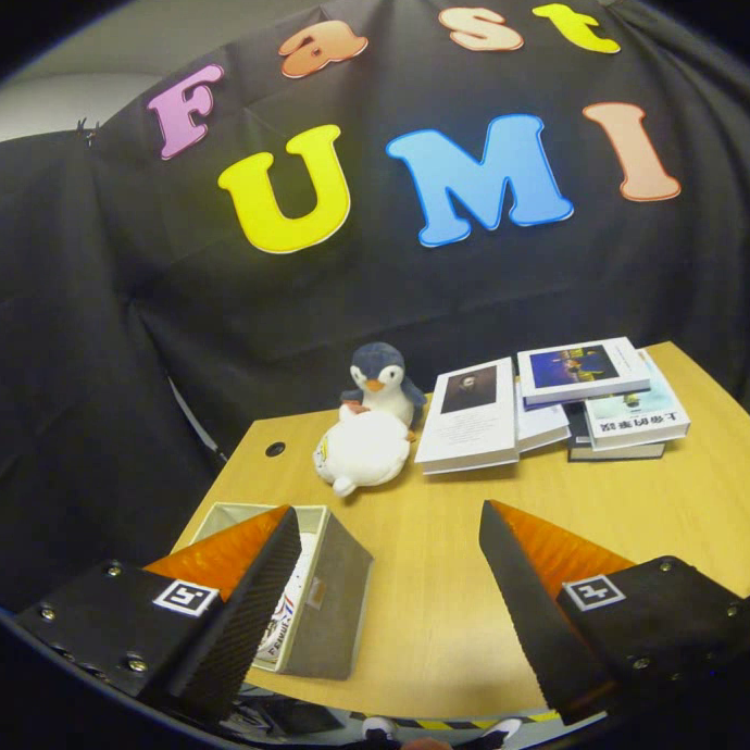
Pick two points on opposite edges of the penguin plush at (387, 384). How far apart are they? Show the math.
Real span: about 16.6 cm
Edges: (352, 364), (423, 405)
Span in the image = sqrt((423 - 352)^2 + (405 - 364)^2) = 82 px
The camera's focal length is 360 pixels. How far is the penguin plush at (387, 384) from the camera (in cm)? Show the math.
Depth = focal length * real span / span in the image = 360 * 16.6 / 82 = 72.9 cm
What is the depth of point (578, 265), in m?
0.693
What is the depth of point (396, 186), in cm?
67.3
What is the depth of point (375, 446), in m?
0.600
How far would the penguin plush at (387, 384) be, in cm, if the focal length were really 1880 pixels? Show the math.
Depth = focal length * real span / span in the image = 1880 * 16.6 / 82 = 380.6 cm
